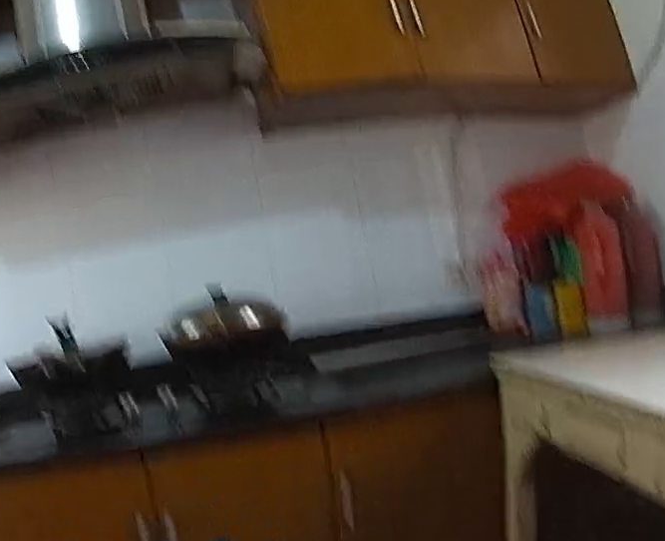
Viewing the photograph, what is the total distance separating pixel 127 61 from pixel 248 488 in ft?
3.221

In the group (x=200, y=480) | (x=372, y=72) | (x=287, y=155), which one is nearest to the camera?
(x=200, y=480)

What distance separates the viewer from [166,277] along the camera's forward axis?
1.700 m

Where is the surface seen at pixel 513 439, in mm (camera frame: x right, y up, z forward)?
(385, -326, 1199)

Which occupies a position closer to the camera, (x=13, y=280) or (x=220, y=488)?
(x=220, y=488)

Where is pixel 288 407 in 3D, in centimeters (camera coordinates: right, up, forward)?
(-8.9, -28.3, 124.7)

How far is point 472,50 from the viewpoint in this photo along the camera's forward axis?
5.041 feet

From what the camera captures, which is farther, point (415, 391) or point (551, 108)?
point (551, 108)

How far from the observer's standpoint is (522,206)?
5.956 feet

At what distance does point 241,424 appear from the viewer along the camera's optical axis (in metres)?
1.184

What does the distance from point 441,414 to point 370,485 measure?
21.1 centimetres

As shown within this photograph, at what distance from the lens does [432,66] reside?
4.945 ft

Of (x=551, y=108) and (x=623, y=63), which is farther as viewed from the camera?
(x=551, y=108)

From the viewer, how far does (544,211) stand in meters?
1.733

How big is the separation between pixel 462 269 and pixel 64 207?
1196mm

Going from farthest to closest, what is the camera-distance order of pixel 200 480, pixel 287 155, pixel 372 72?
pixel 287 155 > pixel 372 72 > pixel 200 480

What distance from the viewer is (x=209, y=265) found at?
1.727 meters

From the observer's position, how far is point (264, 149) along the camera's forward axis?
178.2cm

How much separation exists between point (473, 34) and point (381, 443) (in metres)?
1.077

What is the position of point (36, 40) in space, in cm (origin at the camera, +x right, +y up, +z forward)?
(-71.0, 63.4, 138.2)

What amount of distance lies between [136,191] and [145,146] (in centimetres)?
13.9

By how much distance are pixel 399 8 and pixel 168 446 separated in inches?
47.62

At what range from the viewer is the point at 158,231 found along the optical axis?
1704 millimetres
